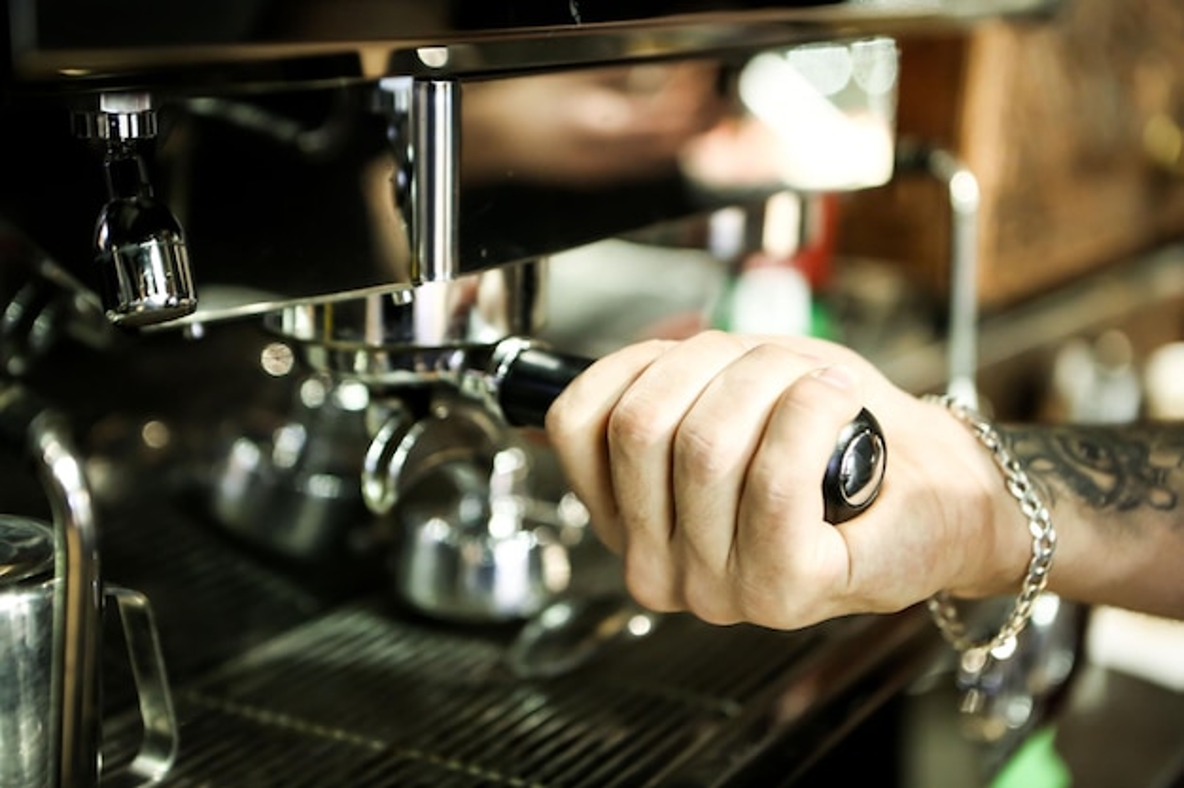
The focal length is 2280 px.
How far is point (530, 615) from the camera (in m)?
0.801
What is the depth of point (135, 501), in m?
0.859
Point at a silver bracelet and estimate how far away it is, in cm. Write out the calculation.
Position in the image: (1033, 567)
Edge pixels: (993, 426), (995, 658)
Span in the image = √((995 - 993)² + (658 - 426)²) = 232 px
True span ≈ 7.0 cm
Distance = focal length · true span / span in the image = 2280 · 7.0 / 232 = 68.8 cm
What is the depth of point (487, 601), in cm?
79.0
